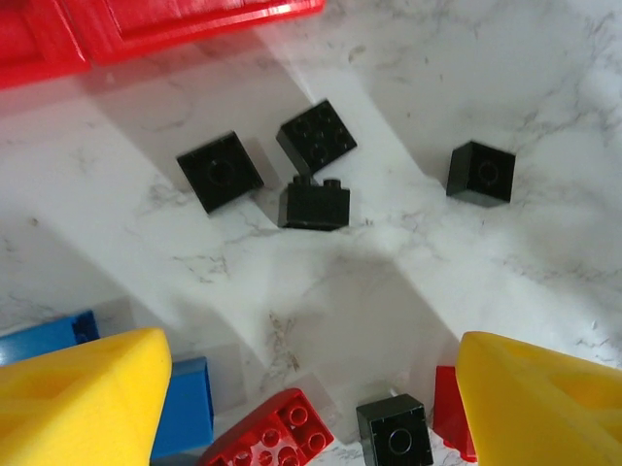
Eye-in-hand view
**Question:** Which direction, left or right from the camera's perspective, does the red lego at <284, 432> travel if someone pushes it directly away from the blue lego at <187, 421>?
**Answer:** right

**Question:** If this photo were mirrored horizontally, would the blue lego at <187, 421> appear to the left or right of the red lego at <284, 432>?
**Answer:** right

